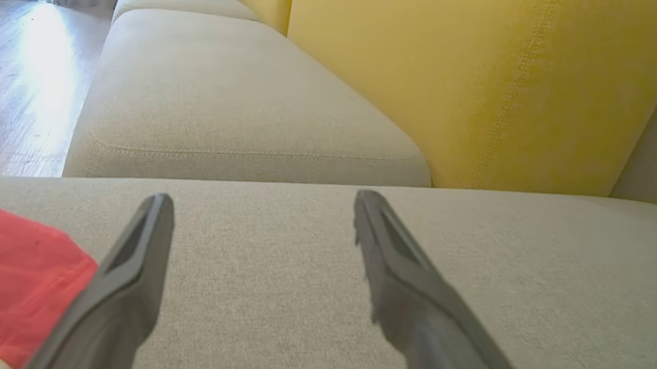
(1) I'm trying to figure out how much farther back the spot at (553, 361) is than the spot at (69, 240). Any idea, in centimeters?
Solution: 11.8 centimetres.
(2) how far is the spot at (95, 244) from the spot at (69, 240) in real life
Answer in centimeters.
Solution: 13.0 centimetres.
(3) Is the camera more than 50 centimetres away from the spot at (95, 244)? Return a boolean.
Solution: False
